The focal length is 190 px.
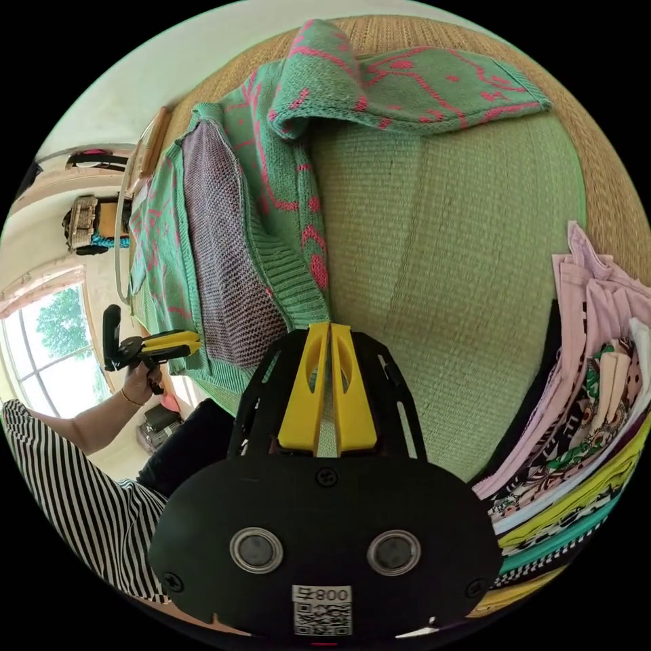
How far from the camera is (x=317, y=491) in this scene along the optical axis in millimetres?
41

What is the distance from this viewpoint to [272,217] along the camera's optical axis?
0.160m

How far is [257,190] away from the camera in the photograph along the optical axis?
0.151 metres

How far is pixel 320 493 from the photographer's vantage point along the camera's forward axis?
41 millimetres

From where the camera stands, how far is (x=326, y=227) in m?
0.156

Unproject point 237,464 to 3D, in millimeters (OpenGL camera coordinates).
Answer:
(-28, -41, -45)

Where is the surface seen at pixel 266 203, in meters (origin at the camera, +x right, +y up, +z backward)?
(-0.060, 0.123, -0.156)

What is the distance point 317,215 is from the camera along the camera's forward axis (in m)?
0.147

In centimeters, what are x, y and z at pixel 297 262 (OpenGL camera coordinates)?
(-2.7, 6.0, -16.0)

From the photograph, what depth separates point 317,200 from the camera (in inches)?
5.61

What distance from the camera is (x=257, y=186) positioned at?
0.149 meters

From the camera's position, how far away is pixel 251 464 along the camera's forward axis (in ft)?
0.153
